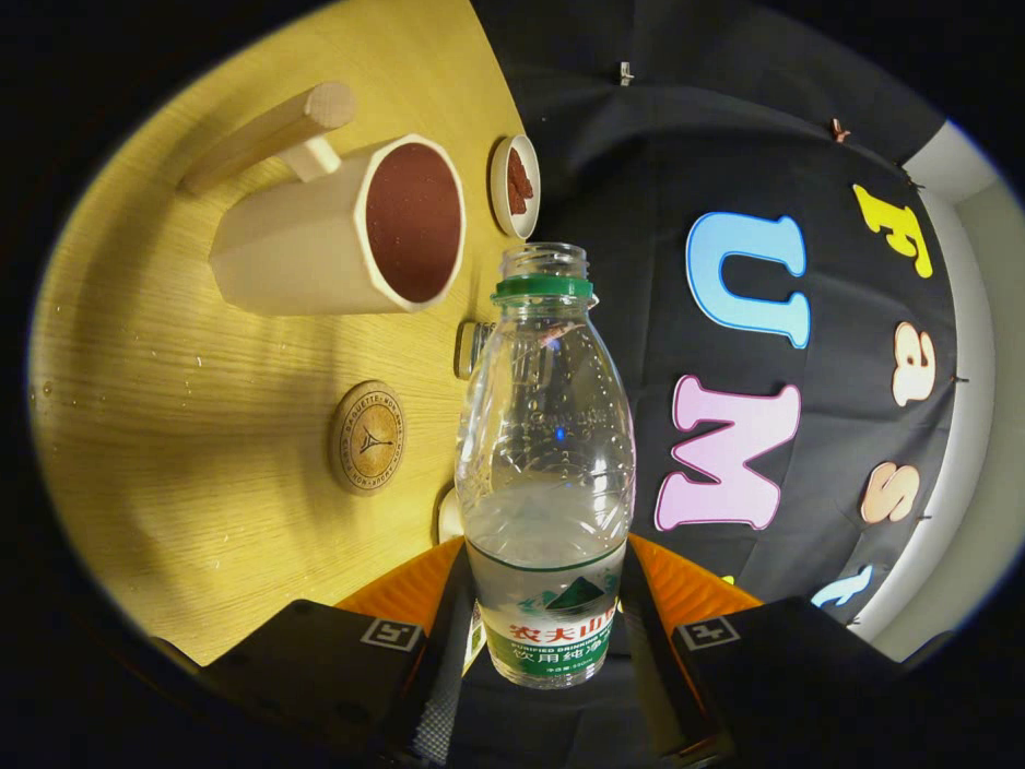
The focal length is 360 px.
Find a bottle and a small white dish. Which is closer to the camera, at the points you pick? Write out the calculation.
Bottle: pixel (544, 470), depth ≈ 9.8 cm
Small white dish: pixel (520, 142), depth ≈ 46.3 cm
Depths: 9.8 < 46.3
Closer: bottle
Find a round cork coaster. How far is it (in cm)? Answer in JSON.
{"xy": [369, 417], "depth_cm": 23.8}
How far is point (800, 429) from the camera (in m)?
0.627
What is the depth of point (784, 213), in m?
0.607
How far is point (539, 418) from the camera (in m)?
0.098
